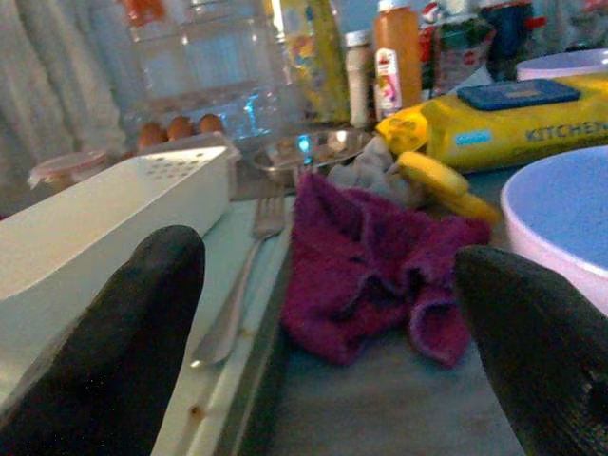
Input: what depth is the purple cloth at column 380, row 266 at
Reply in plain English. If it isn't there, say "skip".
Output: From the viewpoint of this photo, the purple cloth at column 380, row 266 is 201 mm away.
